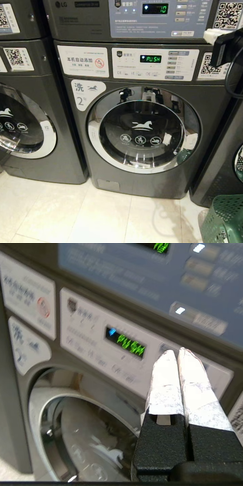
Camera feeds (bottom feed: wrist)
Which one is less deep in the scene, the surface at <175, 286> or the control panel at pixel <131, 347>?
The surface at <175, 286>

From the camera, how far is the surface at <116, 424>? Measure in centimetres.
45.7 centimetres

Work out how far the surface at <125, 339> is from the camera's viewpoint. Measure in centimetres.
31.4 centimetres

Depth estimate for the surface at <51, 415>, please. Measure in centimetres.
62.4 centimetres

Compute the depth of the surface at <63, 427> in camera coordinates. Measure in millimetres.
641 millimetres

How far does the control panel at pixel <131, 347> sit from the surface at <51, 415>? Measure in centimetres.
40.1 centimetres

